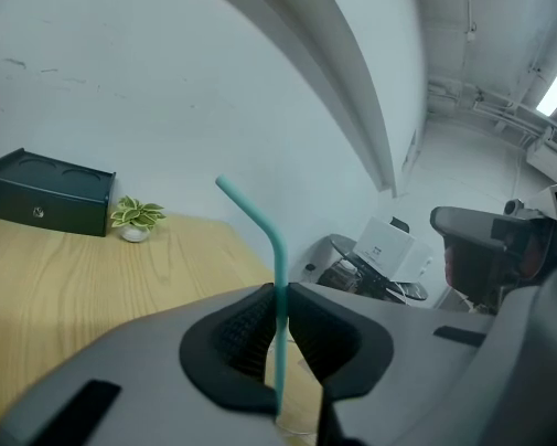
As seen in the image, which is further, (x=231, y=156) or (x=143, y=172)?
(x=231, y=156)

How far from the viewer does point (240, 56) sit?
31.3cm

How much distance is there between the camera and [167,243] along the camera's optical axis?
0.32 m

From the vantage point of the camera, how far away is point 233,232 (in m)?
0.53

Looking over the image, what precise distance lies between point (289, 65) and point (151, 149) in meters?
0.49

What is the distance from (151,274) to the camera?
0.769ft

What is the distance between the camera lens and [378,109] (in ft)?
2.10

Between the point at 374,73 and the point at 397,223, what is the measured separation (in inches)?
82.66

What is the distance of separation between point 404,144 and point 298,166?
137.1cm

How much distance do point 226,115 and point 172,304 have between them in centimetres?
45.3

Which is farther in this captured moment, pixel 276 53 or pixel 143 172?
pixel 276 53

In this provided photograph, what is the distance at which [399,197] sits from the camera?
2332 millimetres

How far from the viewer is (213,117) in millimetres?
370

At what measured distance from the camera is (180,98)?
0.964ft

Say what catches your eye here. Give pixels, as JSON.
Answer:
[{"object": "cup", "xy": [296, 411]}, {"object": "straw", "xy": [279, 257]}]

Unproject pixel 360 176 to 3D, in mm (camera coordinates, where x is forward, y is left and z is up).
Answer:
(1221, -656, 366)

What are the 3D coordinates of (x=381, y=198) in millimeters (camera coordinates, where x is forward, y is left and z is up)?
(2027, -1385, 312)
